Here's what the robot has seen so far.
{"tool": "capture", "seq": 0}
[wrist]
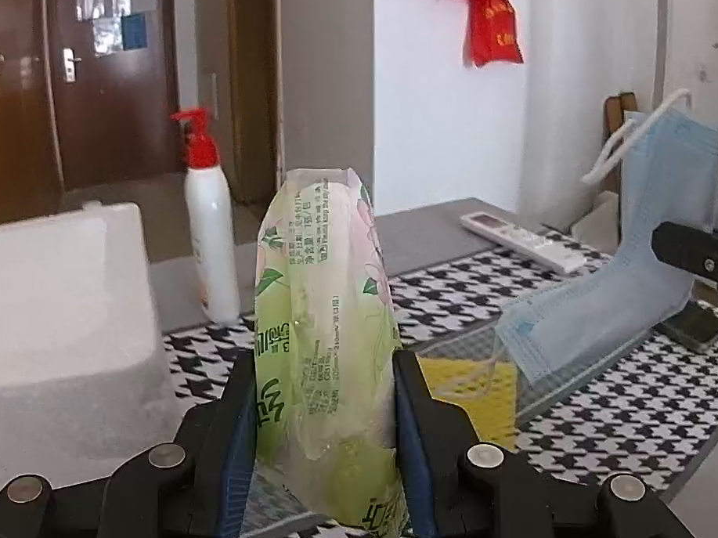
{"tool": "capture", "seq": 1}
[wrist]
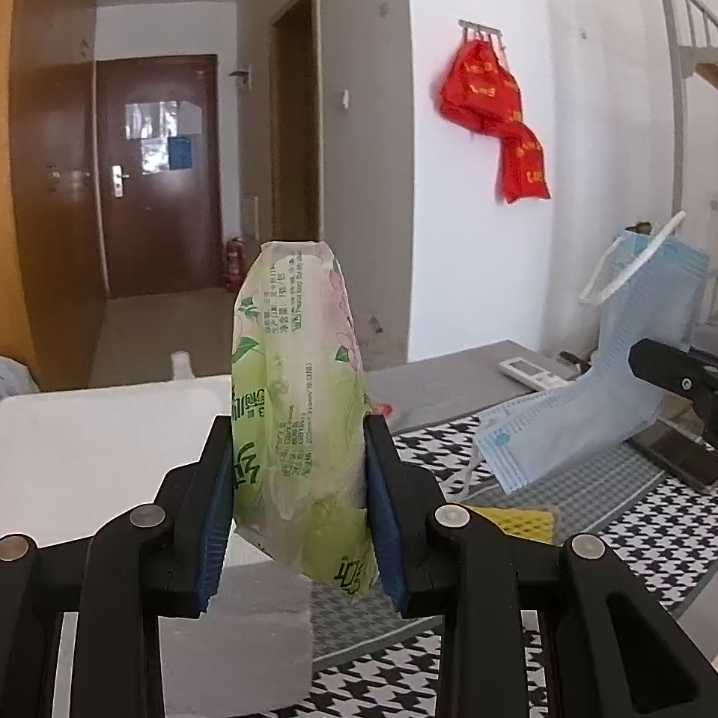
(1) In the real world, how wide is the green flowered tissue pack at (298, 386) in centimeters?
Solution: 3.1
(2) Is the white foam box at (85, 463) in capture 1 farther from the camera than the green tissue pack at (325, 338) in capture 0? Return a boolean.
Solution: true
